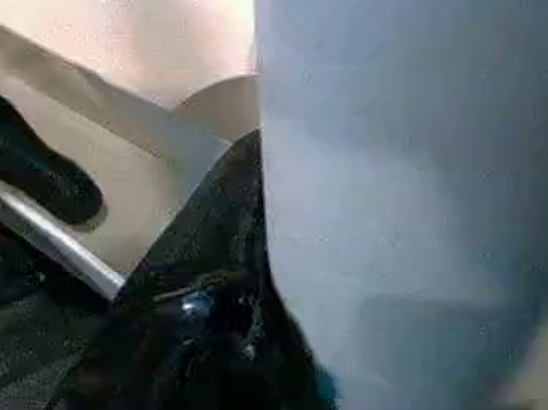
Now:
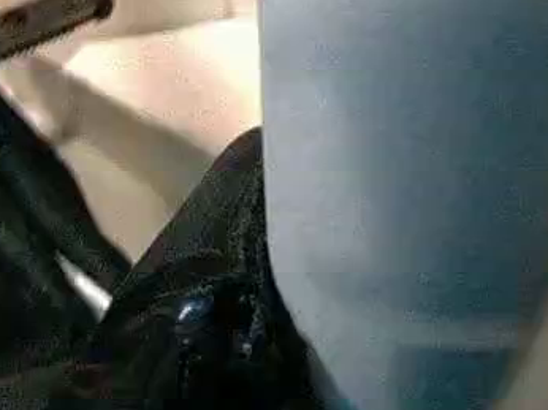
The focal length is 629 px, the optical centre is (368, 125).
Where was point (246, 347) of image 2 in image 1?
on the gripper
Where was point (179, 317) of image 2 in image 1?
on the gripper
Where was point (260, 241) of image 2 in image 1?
on the gripper
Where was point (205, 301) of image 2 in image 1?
on the gripper
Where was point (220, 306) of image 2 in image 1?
on the gripper
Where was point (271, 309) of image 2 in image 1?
on the gripper
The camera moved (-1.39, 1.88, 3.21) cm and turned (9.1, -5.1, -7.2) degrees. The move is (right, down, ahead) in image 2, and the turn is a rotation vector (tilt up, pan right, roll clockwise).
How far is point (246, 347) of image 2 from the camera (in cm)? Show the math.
Same point in image 1: it moves with the camera, so can't triangulate
Depth ~ 6.8 cm
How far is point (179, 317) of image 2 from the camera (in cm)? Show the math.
Same point in image 1: it moves with the camera, so can't triangulate
Depth ~ 6.3 cm
